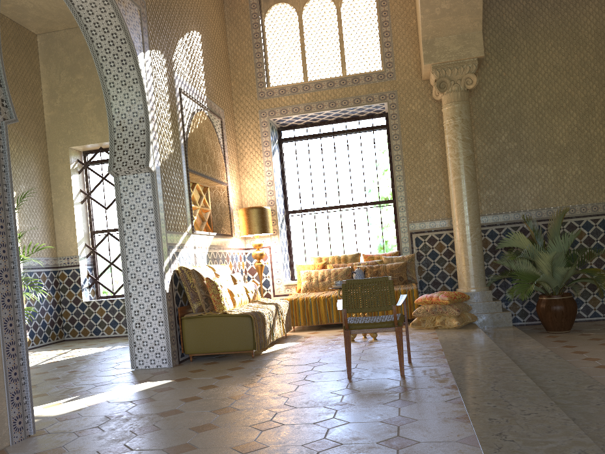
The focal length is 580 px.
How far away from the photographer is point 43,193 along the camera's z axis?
14.6 metres

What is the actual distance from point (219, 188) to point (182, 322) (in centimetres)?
420

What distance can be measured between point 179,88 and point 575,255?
27.3 ft

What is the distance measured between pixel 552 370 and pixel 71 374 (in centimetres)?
720

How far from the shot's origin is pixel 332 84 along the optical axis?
13.8 metres

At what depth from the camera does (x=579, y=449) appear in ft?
12.9

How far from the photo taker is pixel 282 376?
7426mm

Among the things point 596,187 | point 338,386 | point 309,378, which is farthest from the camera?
point 596,187

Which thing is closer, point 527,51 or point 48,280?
point 527,51

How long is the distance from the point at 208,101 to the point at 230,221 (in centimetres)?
261

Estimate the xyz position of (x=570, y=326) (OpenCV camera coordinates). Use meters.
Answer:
(5.25, 1.95, 11.26)

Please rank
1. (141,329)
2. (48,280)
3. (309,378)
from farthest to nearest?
(48,280), (141,329), (309,378)

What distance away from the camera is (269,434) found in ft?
16.0

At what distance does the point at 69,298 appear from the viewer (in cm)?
1474

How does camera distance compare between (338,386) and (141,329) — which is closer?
(338,386)

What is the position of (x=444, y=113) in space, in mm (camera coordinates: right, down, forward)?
(3027, -2420, 12557)

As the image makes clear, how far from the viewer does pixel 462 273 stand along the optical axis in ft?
40.1

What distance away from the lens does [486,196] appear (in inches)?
514

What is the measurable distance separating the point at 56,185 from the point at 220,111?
16.8 ft

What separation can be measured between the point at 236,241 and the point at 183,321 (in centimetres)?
407

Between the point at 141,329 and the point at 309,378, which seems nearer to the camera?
the point at 309,378

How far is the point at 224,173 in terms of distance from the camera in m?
12.8

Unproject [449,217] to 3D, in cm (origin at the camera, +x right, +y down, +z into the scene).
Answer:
(333, -21, 1316)
